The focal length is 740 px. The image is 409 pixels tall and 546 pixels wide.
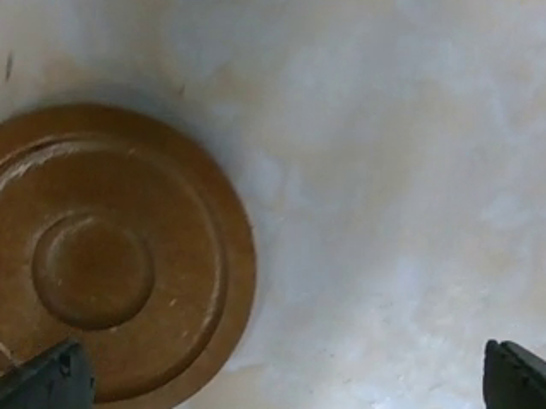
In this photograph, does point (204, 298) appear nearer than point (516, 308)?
Yes

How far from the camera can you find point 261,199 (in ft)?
0.850

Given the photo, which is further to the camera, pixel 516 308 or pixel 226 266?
pixel 516 308

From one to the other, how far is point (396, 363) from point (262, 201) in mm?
79

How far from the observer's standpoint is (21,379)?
0.392ft

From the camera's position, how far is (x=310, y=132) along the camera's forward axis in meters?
0.258

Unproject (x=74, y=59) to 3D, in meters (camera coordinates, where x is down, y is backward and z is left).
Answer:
(-0.047, -0.248, 0.065)

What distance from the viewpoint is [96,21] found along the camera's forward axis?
0.811 feet

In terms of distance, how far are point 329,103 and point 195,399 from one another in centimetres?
11.6

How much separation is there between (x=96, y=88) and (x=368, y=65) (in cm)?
9.2

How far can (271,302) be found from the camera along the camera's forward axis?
26.3 centimetres

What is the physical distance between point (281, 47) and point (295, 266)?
2.97 inches

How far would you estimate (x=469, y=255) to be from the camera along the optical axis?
0.269 meters

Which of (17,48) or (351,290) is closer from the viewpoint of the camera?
(17,48)

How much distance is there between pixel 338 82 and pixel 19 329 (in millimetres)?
136

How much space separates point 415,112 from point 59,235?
0.422 feet

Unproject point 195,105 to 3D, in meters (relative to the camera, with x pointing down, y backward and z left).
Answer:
(-0.033, -0.253, 0.026)

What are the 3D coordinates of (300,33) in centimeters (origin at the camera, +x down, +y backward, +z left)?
(-5.7, -25.4, -0.9)

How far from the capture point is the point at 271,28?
25.3 centimetres

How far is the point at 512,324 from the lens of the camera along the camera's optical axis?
27.4 centimetres

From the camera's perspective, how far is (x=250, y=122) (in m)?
0.256
